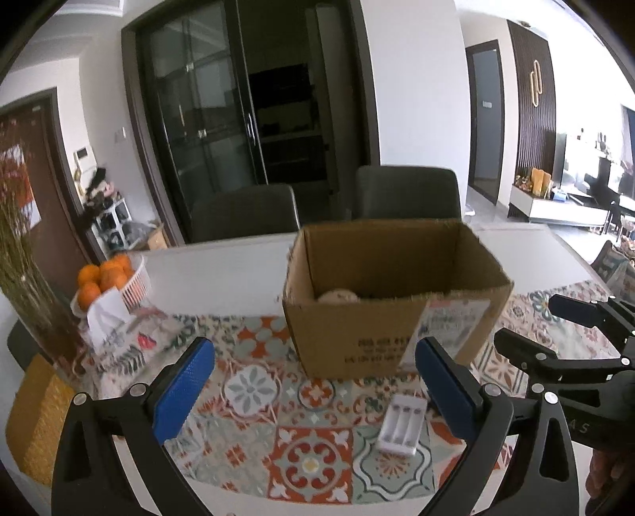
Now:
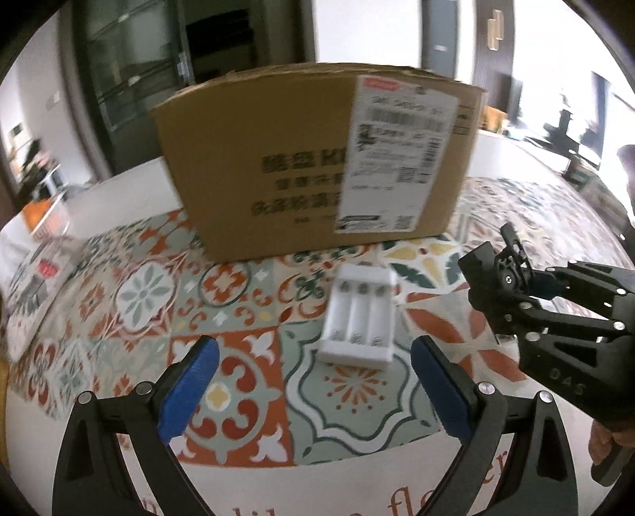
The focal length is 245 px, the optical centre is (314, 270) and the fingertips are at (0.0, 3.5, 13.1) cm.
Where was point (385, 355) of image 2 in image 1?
[412, 451]
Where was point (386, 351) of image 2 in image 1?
[413, 449]
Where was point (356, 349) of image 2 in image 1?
[396, 446]
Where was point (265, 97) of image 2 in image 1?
[366, 314]
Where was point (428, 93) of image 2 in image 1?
[469, 303]
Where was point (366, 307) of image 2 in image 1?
[406, 421]
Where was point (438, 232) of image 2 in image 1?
[465, 364]
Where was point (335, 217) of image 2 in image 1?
[397, 364]
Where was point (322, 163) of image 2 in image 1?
[394, 343]
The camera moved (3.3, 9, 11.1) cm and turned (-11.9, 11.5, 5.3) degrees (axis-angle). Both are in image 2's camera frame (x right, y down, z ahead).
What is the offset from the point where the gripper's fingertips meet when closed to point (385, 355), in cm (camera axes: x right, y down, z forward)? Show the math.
Match in image 1: (412, 451)
Lens distortion: too large to triangulate
Depth by eye ≈ 14.0 cm
Right of the camera ≈ 4.3 cm
Down from the camera ≈ 5.2 cm
From the fingertips = (right, down, depth) − fingertips = (4.3, 5.2, 14.0) − (0.0, 3.5, 13.1) = (4.3, 1.7, 0.9) cm
If I closed now, would that point be between the fingertips? no
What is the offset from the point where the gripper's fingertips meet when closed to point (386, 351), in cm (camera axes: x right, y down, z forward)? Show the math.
Match in image 1: (413, 449)
Lens distortion: too large to triangulate
Depth by eye ≈ 14.1 cm
Right of the camera ≈ 4.5 cm
Down from the camera ≈ 5.0 cm
From the fingertips = (right, down, depth) − fingertips = (4.5, 5.0, 14.1) − (0.0, 3.5, 13.1) = (4.5, 1.5, 1.0) cm
If I closed now, would that point be between the fingertips? maybe
